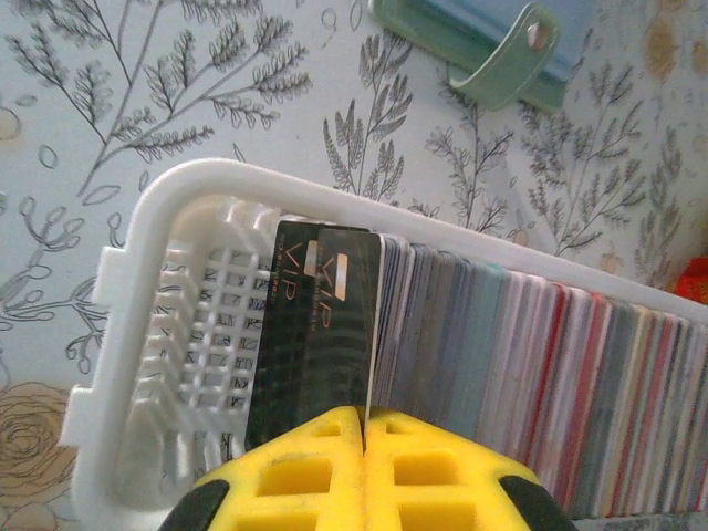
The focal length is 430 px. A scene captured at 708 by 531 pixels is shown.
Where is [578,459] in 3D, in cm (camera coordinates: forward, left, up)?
(14.4, -7.4, -6.5)

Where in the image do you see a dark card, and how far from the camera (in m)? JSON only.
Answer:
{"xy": [315, 321], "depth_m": 0.106}

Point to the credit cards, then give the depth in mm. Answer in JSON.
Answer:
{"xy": [531, 354], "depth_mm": 131}

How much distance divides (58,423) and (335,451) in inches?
4.53

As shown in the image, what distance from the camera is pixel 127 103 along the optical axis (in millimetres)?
135

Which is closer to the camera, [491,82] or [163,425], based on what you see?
[163,425]

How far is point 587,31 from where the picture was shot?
0.689 feet

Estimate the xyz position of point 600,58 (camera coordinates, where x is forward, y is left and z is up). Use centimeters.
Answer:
(21.6, -12.3, 10.5)

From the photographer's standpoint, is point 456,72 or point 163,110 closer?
point 163,110

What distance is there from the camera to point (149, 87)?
0.449ft

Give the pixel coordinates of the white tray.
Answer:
[122,288]

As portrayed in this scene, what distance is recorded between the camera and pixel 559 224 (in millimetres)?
218

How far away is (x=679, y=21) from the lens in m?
0.24

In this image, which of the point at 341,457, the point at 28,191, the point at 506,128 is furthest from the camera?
the point at 506,128

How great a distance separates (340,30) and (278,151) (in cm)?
5.2

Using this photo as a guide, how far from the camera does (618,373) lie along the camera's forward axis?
0.484ft

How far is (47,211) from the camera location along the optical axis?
12.9 cm

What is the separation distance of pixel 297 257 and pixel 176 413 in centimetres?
7.0

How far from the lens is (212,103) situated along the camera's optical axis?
5.71 inches
